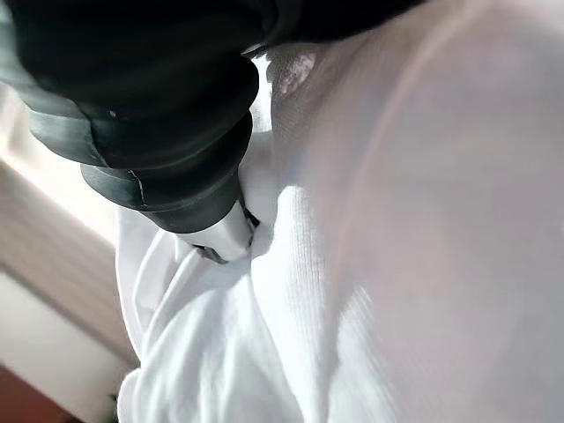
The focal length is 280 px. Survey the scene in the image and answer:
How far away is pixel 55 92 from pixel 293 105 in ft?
0.159

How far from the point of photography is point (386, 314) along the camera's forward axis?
0.074 m

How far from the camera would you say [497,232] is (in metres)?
0.080

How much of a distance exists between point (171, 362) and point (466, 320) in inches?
3.57

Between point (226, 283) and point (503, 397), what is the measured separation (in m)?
0.081

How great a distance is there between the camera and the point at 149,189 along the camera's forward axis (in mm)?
61

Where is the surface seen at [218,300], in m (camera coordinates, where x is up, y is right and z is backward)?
(-0.026, -0.017, -0.093)

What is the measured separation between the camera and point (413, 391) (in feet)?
0.231

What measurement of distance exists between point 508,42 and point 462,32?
15 mm

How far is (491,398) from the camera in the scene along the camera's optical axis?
0.072 meters

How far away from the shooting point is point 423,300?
0.077 m

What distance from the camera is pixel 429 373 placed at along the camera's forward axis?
0.072m

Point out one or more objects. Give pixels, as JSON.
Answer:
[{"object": "cloth", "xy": [291, 292]}]

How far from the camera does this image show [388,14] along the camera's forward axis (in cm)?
6.5

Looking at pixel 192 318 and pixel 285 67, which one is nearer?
pixel 285 67

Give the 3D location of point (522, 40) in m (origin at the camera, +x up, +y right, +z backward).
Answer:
(0.053, 0.074, -0.081)

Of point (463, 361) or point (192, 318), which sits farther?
point (192, 318)
